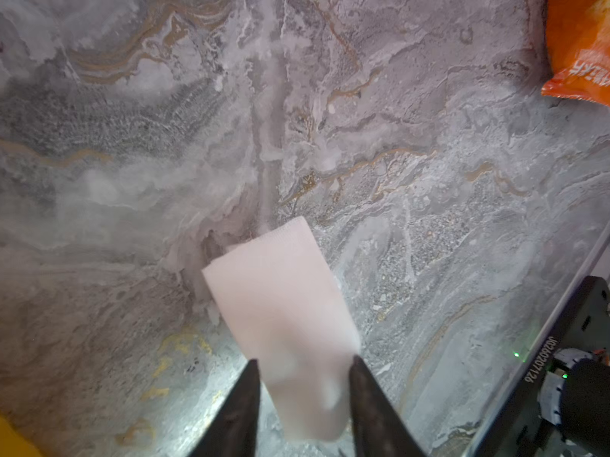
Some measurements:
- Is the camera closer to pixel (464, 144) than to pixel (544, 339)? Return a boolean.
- true
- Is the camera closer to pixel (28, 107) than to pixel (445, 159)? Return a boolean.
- true
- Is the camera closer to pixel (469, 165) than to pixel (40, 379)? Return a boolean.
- false
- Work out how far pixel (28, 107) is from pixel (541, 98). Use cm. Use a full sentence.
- As the crow flies, pixel (28, 107) to pixel (541, 98) is 33.6 cm.
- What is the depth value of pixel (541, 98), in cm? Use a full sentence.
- The distance between the lens and pixel (541, 98) is 21.3 cm.
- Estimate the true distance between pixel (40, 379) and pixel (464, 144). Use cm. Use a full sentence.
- The straight-line distance between pixel (40, 379) and pixel (464, 144) is 26.8 cm.
